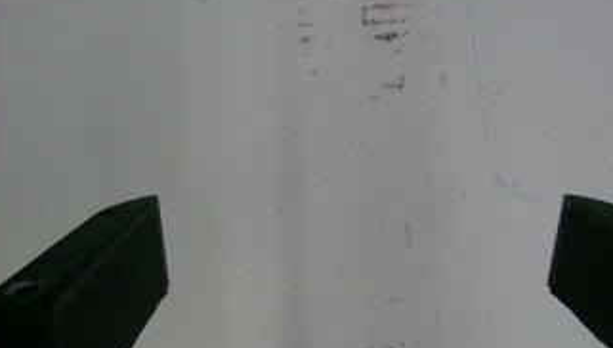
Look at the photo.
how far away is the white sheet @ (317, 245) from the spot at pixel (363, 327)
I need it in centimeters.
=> About 5.6 cm.
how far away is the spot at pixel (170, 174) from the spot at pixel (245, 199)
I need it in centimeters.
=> About 4.6 cm.
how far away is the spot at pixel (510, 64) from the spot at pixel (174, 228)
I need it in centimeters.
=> About 24.7 cm.
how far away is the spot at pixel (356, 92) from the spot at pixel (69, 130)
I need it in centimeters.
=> About 17.2 cm.
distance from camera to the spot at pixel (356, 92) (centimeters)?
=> About 26.8 cm.
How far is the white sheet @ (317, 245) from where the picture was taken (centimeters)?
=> About 24.9 cm.
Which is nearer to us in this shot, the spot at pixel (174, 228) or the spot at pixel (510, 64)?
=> The spot at pixel (174, 228).
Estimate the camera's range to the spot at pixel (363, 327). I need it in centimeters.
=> About 24.5 cm.
